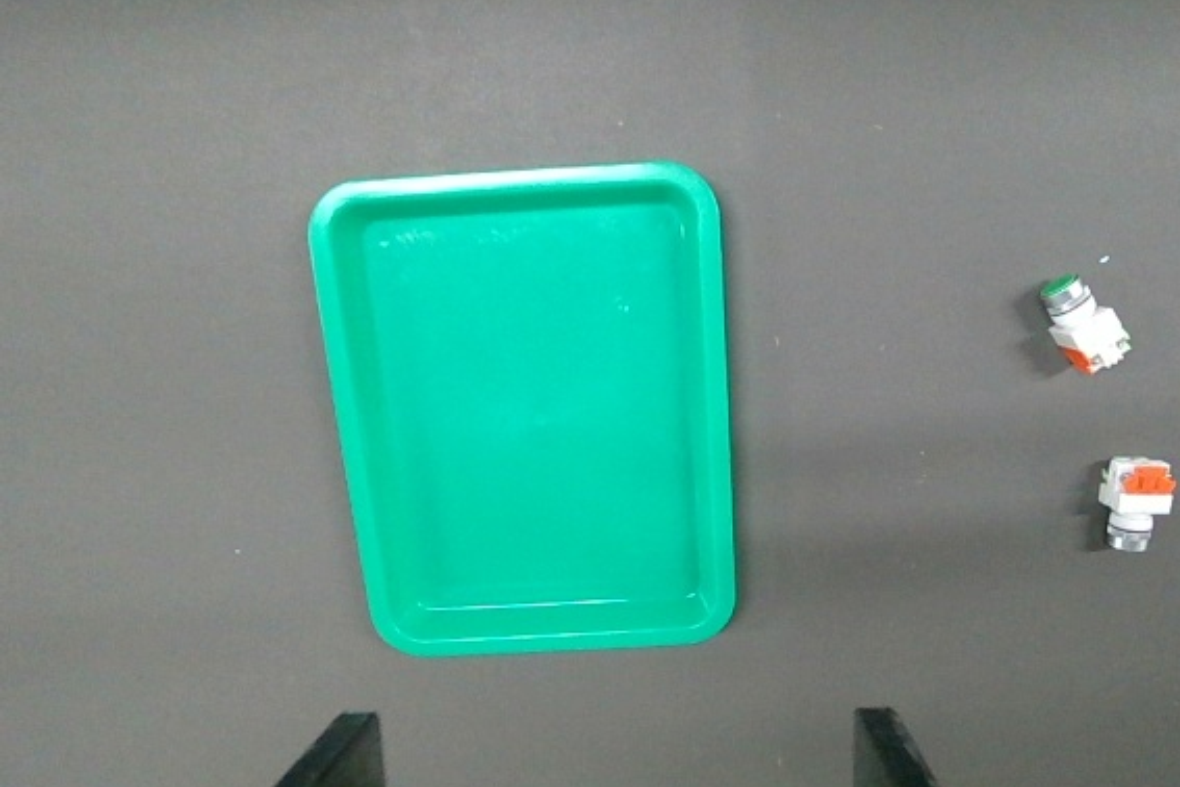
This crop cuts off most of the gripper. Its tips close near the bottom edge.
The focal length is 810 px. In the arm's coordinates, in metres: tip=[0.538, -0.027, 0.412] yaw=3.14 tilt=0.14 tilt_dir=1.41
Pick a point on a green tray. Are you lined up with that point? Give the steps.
Green tray: at (525, 323)
Going straight down, the gripper lands at: (669, 416)
Gap right in the picture: about -0.097 m
Gap up in the picture: about 0.067 m
Picture right, in the arm's axes = (cos(yaw), sin(yaw)) = (cos(3.14), sin(3.14)) = (-1.000, 0.002)
Picture up, in the arm's axes = (-sin(yaw), cos(yaw)) = (-0.002, -1.000)
Move = gap right * picture right + gap up * picture up = -0.097 * (-1.000, 0.002) + 0.067 * (-0.002, -1.000) = (0.097, -0.067) m
Goal = tip + move = (0.538, -0.027) + (0.097, -0.067) = (0.635, -0.094) m
Length of the move = sqrt(0.097^2 + (-0.067)^2) = 0.118 m
Lined up (within 0.02 m)? 0.118 >= 0.02, so no
